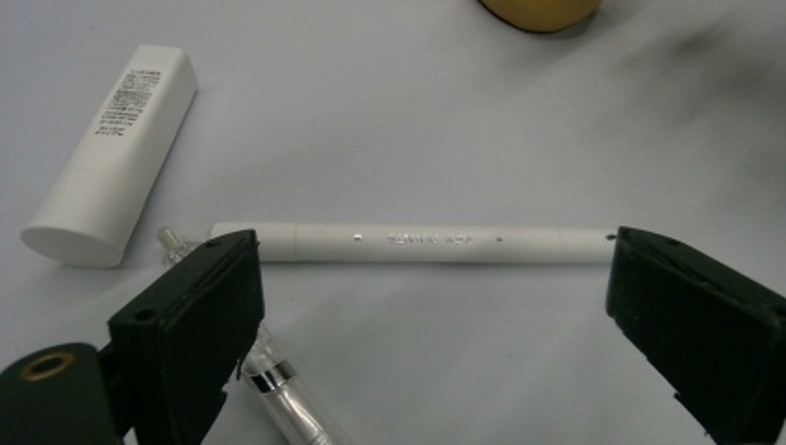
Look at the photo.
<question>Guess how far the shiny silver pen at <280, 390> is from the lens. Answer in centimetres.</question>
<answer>About 11.4 cm.</answer>
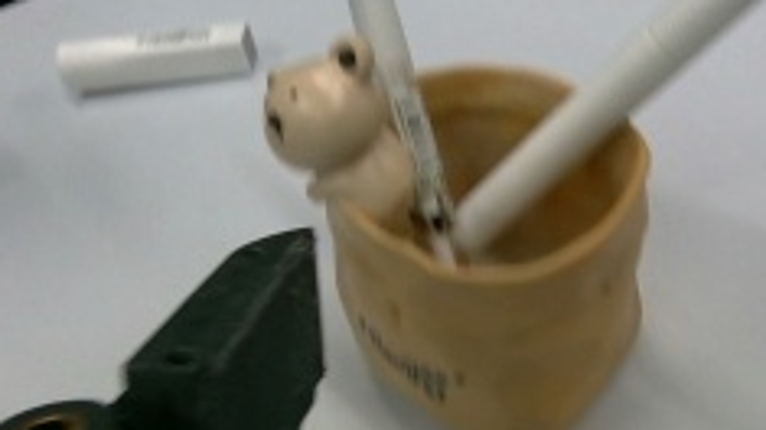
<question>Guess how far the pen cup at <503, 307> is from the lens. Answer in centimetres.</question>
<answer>About 14.3 cm.</answer>
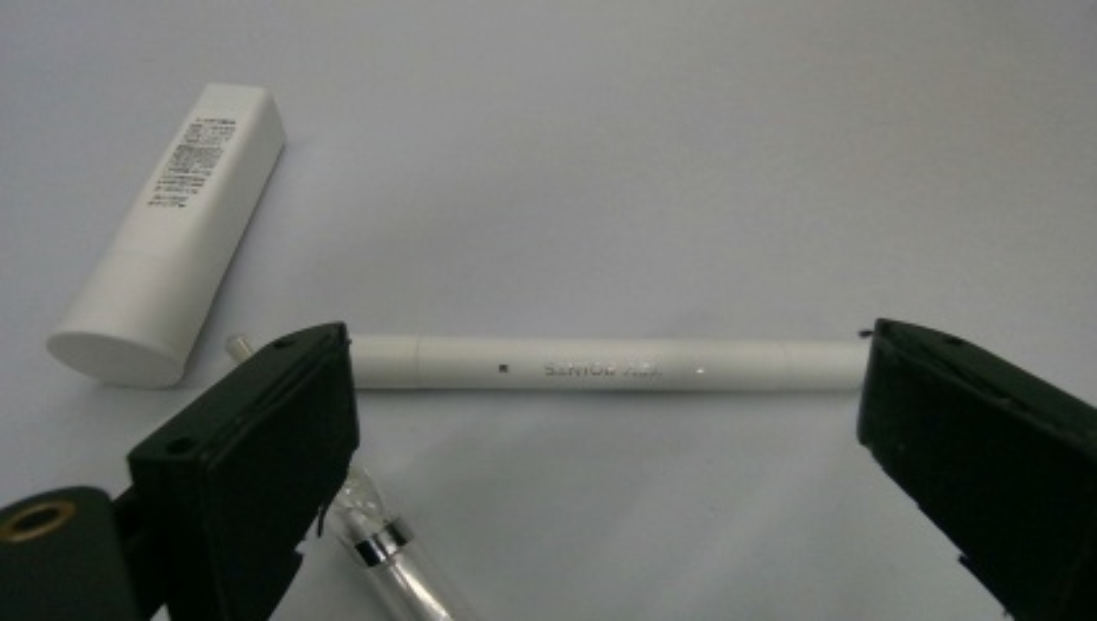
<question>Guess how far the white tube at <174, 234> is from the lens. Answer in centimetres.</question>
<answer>About 13.2 cm.</answer>
